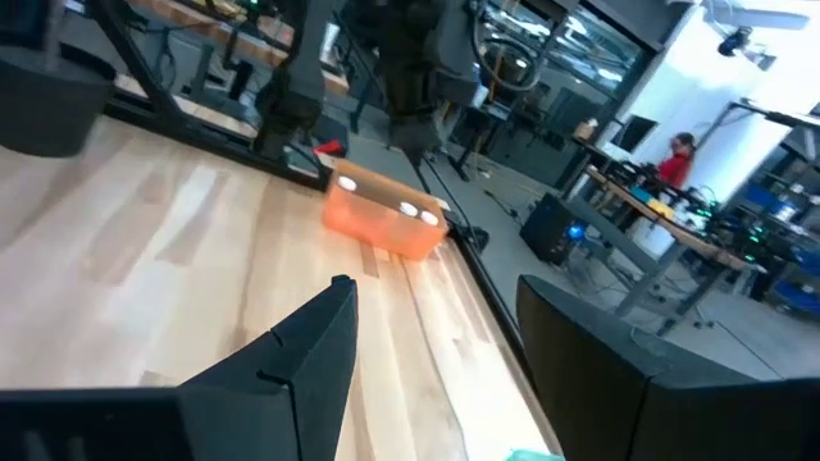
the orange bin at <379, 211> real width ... 7.2 inches
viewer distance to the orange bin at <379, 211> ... 23.4 inches
